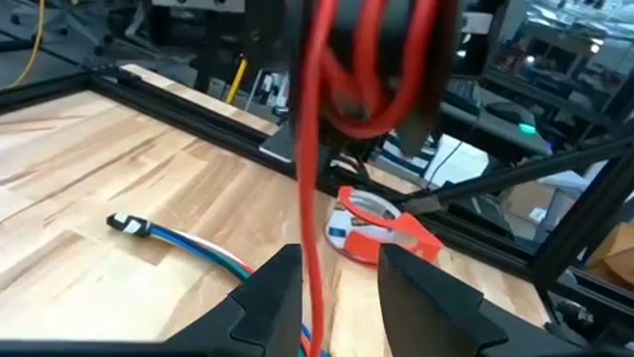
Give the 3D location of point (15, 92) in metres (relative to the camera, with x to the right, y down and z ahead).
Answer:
(-0.375, -0.108, 0.492)

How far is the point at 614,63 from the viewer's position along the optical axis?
327.6 cm

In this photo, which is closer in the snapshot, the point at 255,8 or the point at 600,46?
the point at 255,8

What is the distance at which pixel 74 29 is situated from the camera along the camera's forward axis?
10.303ft

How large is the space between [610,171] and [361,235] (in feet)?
1.097

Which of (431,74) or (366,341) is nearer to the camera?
(431,74)

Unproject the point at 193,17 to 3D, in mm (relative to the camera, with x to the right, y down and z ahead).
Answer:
(-67, -86, 219)

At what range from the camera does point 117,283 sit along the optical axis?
12.86 inches

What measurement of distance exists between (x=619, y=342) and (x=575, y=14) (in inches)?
134.33

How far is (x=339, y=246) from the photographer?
1.596ft

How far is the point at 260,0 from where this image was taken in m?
0.197

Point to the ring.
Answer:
(361,241)

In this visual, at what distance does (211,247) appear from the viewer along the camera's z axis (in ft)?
1.286

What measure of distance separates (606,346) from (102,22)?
3.646 m

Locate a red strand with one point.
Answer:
(309, 194)

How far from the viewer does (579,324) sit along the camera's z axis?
622 mm

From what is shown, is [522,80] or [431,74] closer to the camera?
[431,74]

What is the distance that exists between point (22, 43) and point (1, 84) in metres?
0.710

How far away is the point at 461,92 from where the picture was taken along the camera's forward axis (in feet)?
3.220
